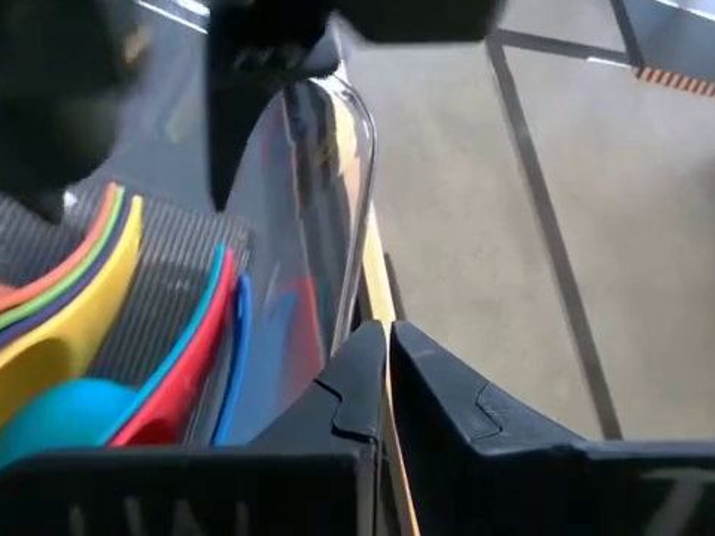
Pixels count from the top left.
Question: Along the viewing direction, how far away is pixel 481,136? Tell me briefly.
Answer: Somewhere near 135.0 cm.

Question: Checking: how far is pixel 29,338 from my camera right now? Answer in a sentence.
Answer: That's 14.7 cm.

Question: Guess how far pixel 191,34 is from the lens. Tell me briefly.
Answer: About 23.1 cm.

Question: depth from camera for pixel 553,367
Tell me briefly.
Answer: About 123.2 cm.

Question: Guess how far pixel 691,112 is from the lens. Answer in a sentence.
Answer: I'd estimate 179.1 cm.

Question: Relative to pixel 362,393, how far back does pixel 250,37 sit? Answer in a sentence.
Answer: Pixel 250,37 is 2.3 cm farther back.

